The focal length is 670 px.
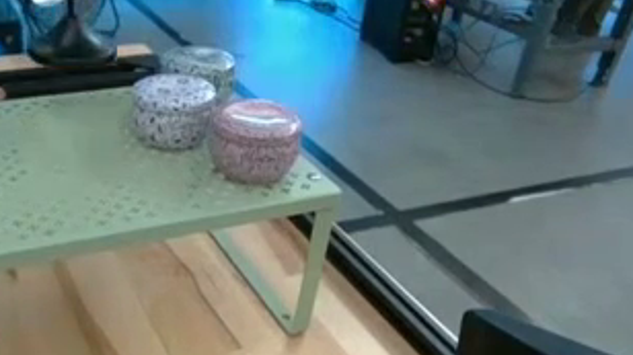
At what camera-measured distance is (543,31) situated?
10.883 feet

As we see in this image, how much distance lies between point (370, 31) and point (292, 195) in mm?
3466

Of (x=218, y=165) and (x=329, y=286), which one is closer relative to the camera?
(x=218, y=165)

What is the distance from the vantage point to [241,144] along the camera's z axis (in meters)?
0.44

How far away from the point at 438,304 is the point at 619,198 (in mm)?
1074

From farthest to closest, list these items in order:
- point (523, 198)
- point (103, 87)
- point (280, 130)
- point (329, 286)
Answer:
point (523, 198) > point (103, 87) > point (329, 286) > point (280, 130)

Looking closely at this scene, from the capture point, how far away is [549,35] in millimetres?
3366

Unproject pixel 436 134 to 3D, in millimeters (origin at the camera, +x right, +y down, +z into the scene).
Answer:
(484, -174, 2997)

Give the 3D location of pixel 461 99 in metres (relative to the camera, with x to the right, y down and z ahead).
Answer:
(0.653, -0.358, 3.381)

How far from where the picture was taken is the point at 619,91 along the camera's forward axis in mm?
3710

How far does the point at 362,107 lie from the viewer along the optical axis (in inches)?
123.94

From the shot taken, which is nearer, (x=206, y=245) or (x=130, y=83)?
(x=206, y=245)

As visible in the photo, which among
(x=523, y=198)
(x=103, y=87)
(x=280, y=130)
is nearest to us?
(x=280, y=130)

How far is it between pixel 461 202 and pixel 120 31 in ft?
7.04

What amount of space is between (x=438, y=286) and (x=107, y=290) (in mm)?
1624

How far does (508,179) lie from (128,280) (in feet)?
7.64

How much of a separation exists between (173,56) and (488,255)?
1846mm

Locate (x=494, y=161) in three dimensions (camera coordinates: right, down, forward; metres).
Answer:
(0.678, -0.057, 2.845)

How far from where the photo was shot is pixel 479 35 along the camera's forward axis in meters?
3.74

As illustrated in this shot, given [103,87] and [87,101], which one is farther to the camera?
[103,87]

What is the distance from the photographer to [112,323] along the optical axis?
0.51 meters

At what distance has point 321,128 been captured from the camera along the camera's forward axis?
2.92m

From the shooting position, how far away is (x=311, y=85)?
10.908ft
